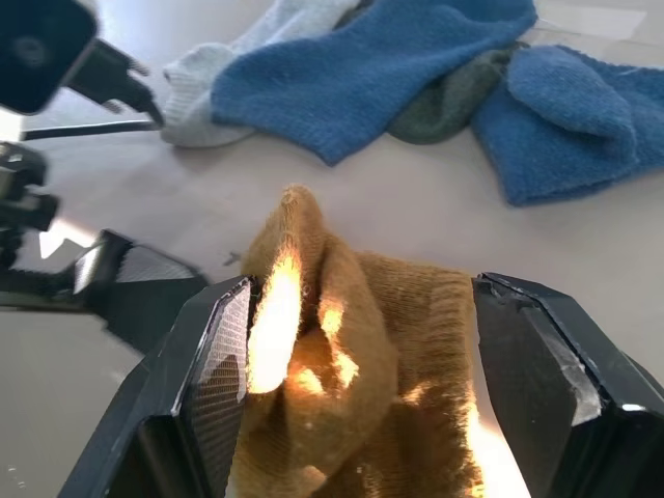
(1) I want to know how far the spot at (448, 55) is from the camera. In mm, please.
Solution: 201 mm.
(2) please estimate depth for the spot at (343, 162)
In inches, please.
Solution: 7.8 in.
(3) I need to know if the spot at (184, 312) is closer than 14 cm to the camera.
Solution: Yep.
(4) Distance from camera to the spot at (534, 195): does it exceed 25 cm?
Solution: Nope.
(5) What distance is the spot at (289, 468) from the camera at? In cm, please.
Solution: 8.4 cm.
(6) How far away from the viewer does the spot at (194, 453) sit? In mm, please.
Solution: 62 mm.
